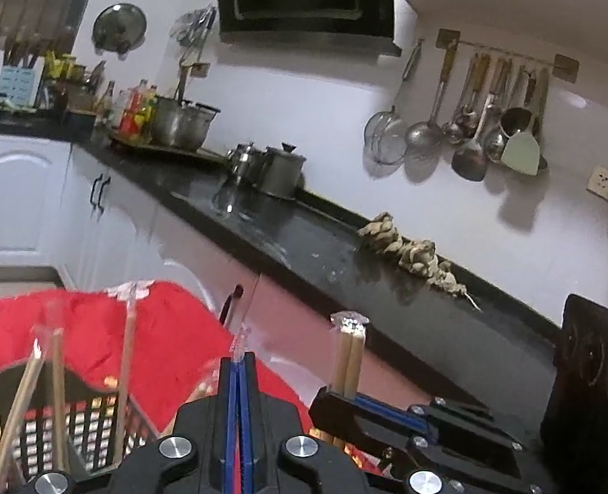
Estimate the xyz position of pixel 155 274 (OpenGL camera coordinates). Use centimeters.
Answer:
(-36.1, -6.6, -91.4)

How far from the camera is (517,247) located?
906mm

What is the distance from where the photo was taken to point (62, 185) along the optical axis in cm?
142.1

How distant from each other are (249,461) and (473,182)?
3.454 feet

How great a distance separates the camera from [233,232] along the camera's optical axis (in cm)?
69.6

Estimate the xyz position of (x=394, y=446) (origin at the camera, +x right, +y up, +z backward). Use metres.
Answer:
(0.039, -0.077, -0.139)

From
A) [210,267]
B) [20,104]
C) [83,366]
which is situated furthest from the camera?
[20,104]

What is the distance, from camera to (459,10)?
926 millimetres

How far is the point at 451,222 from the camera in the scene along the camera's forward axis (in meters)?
1.029

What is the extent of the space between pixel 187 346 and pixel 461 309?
55.6cm

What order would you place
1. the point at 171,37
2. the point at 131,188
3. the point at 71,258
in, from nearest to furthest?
1. the point at 131,188
2. the point at 71,258
3. the point at 171,37

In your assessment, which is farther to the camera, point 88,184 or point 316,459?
point 88,184

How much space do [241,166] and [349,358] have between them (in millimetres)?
1190

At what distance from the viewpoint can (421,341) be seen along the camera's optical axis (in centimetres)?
51.8

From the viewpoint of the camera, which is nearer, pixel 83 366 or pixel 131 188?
pixel 83 366

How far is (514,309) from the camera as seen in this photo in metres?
0.887

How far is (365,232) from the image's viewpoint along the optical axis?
3.204ft

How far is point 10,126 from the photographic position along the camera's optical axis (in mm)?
1163

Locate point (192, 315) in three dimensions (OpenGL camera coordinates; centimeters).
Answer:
(-19.1, -11.8, -65.0)

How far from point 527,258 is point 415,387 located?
1.995 ft

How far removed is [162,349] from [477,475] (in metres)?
0.506

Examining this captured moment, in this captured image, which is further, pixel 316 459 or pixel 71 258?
pixel 71 258

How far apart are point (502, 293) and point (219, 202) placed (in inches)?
29.11
